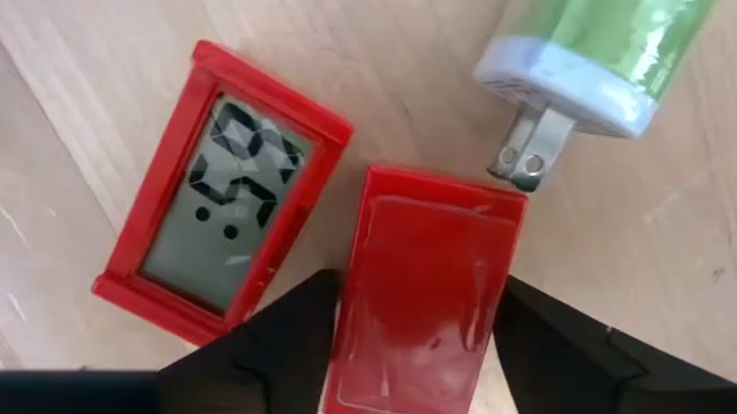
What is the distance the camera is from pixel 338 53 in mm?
96

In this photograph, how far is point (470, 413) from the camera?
0.377 feet

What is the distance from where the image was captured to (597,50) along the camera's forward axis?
6.6 centimetres

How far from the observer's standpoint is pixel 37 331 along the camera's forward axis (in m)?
0.115

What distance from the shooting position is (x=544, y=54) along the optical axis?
0.068m

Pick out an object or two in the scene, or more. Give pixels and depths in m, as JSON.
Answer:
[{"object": "green charger plug", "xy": [600, 45], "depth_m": 0.066}, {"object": "red plain block", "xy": [424, 303], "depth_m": 0.089}, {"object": "red digital clock", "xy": [216, 191], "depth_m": 0.092}]

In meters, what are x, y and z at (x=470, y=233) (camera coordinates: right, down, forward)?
(0.020, 0.005, 0.085)

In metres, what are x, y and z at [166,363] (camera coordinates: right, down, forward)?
(-0.055, 0.043, 0.115)

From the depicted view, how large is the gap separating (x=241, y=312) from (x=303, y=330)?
0.030m

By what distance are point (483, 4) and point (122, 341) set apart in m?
0.123

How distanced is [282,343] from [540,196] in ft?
0.225

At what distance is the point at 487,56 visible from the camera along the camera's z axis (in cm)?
8.1

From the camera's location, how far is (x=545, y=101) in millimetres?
74

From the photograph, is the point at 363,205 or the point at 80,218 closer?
the point at 363,205

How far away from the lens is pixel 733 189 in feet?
0.324

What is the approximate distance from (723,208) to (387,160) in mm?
81
